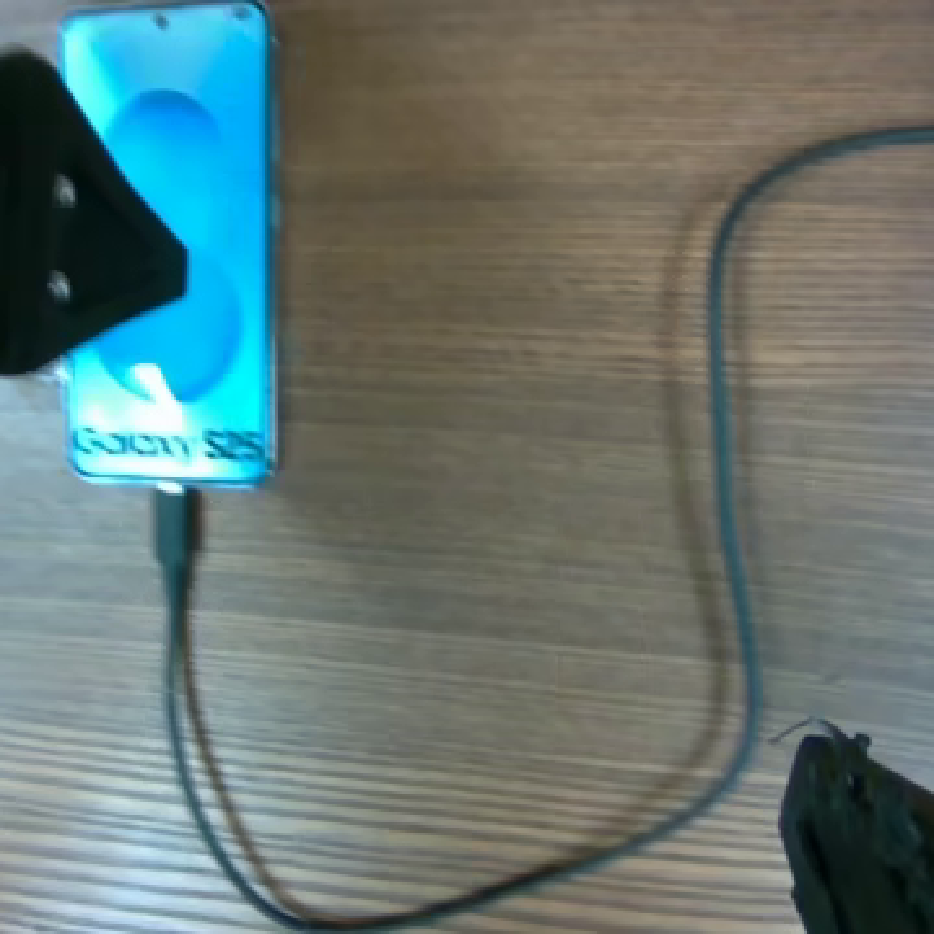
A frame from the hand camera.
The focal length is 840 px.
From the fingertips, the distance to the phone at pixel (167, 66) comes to 23 centimetres.
